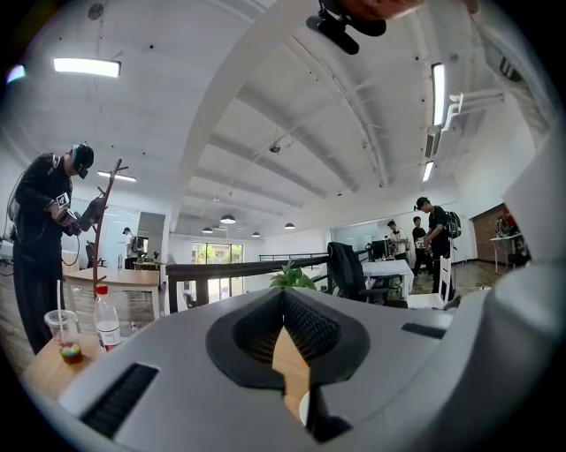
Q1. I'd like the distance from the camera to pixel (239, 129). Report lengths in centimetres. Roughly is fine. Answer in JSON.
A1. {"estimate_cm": 261}

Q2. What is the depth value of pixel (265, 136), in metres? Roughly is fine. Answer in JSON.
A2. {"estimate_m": 2.88}

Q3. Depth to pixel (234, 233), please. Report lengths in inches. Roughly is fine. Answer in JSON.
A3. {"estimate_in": 267}

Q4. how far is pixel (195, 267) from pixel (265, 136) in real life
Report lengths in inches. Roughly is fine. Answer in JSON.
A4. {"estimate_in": 129}

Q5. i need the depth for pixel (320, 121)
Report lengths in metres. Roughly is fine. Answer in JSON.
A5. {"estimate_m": 2.38}

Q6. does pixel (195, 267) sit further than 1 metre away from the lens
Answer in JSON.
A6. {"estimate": false}

